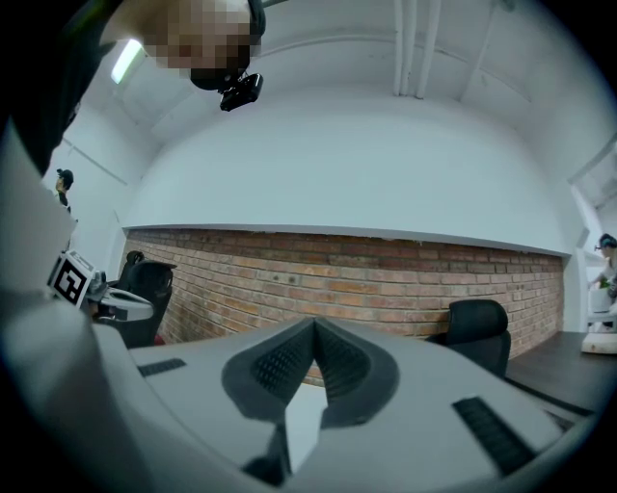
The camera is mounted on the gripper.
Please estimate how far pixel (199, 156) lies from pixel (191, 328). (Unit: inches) Just about 54.6 in.
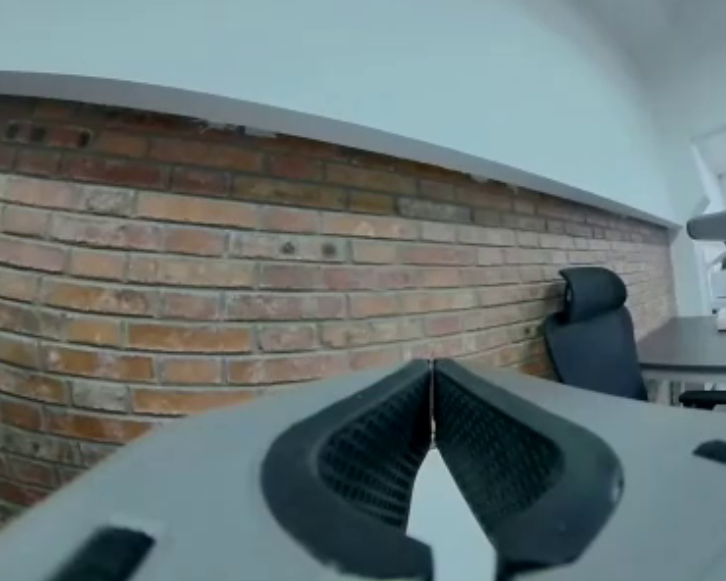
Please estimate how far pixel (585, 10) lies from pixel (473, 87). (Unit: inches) Just about 75.3 in.
